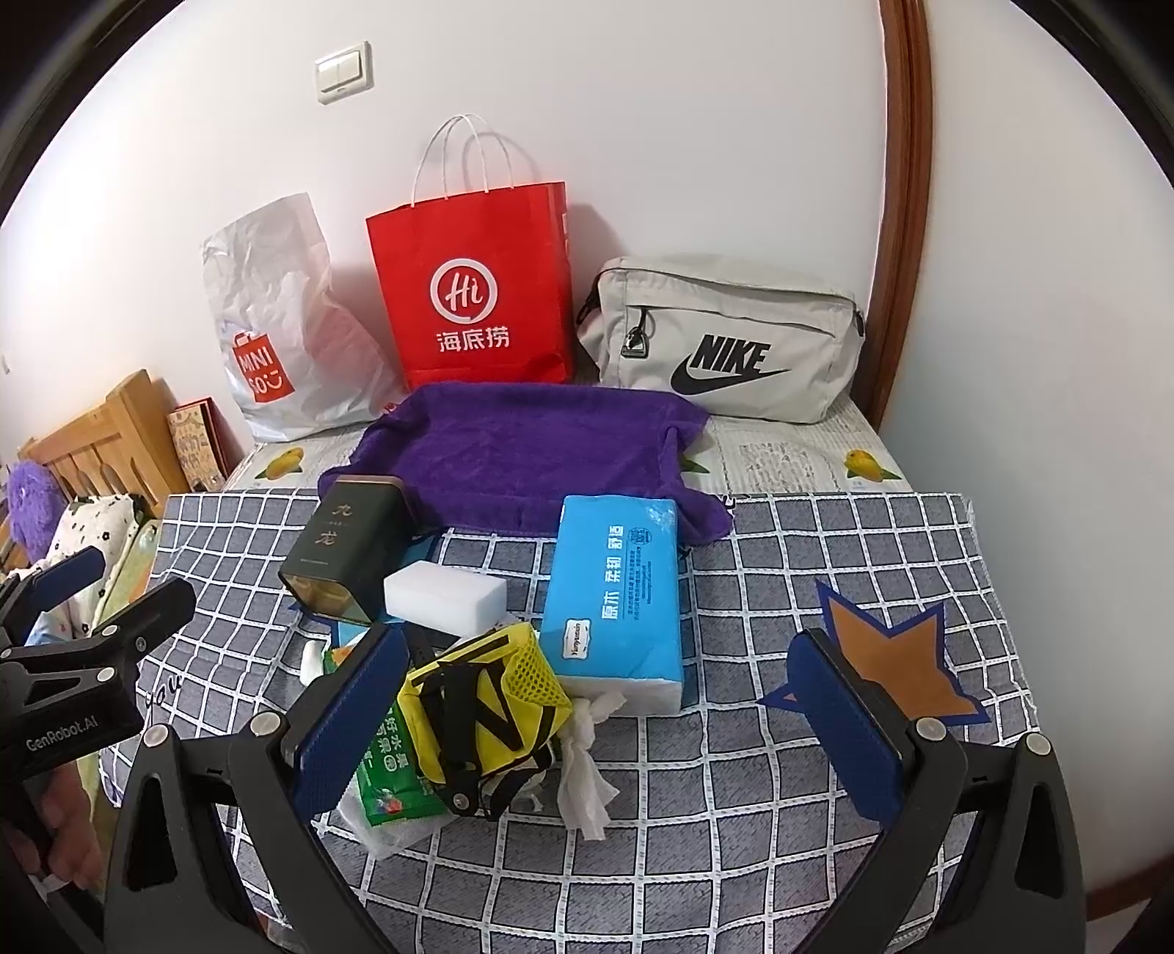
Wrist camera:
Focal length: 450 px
I'm trying to tell which is farther from the camera, the tin or the red paper bag at 470,294. Return JSON.
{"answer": "red paper bag"}

I'm trying to tell which is farther from the camera, the white plastic bag at 294,323 or the orange star. Return JSON.
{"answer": "white plastic bag"}

I'm trying to tell which is farther from the camera, the blue tissue pack or the purple towel. Return JSON.
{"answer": "purple towel"}

I'm trying to tell which is farther from the camera, the grey pouch or the sponge. Return JSON.
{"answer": "grey pouch"}

need width of the blue tissue pack
I need it in centimeters. Return JSON.
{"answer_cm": 8.5}

